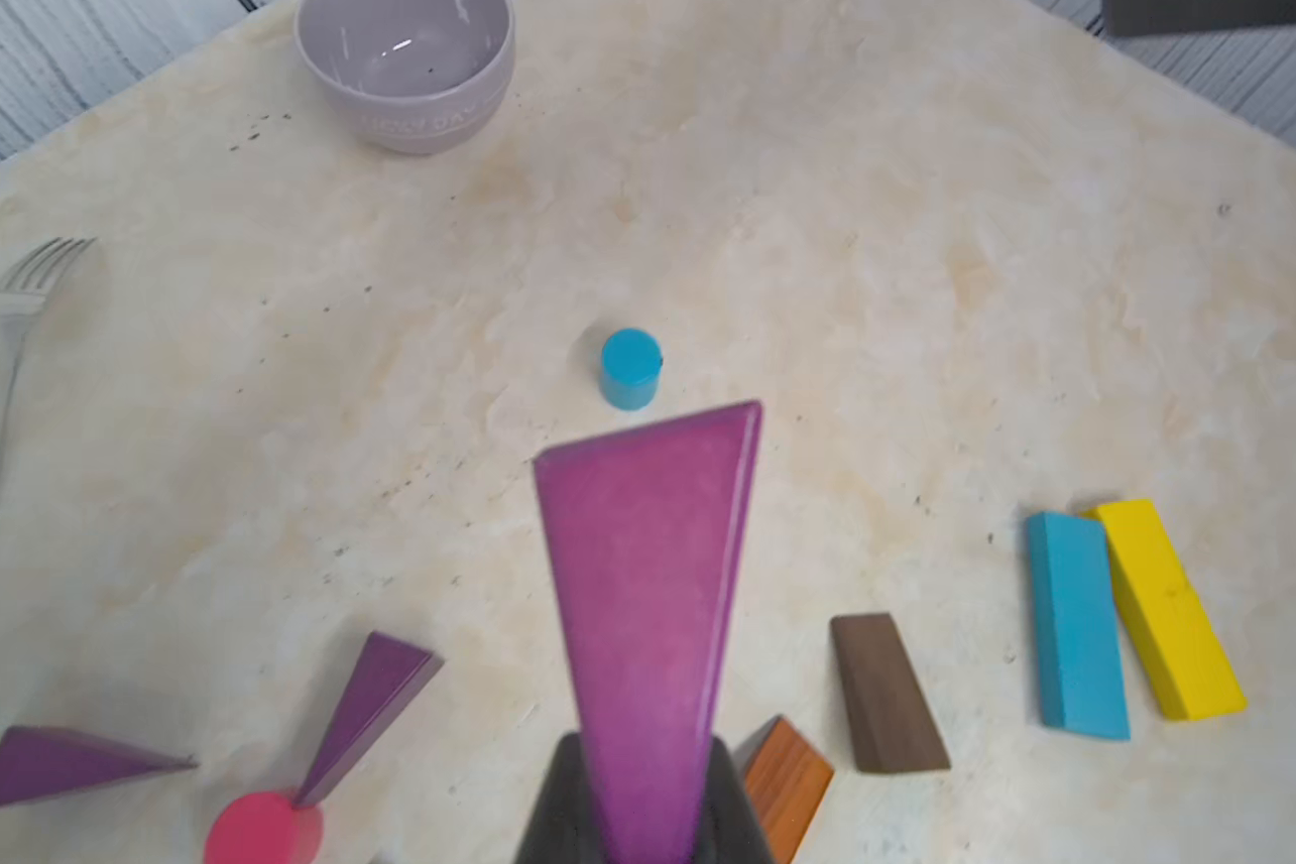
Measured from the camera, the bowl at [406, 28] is 391mm away.
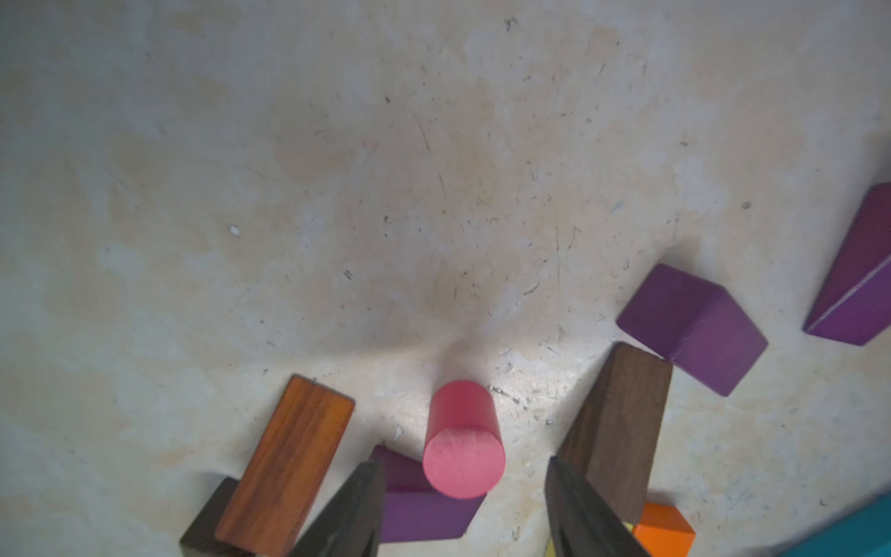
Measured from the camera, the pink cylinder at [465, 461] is 107mm away.
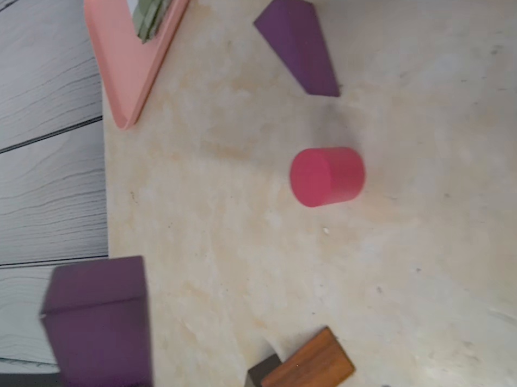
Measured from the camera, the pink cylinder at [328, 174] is 187mm away.
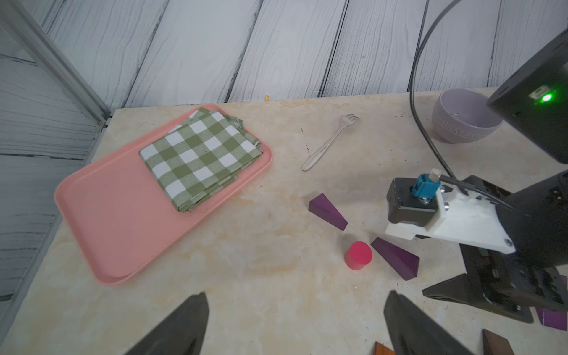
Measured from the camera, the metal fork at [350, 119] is 423mm away.
